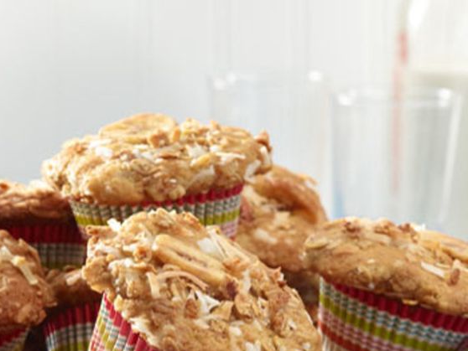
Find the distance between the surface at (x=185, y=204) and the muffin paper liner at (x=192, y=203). Roughly 3 mm
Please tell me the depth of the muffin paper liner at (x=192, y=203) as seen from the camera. Roughly 728 mm
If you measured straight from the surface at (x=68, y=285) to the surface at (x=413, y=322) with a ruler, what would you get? Roughly 140 mm
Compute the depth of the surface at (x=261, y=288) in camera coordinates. Roughly 660 mm
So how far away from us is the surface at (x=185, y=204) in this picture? Roughly 727 mm
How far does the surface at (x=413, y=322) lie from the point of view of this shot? Roughly 714 mm
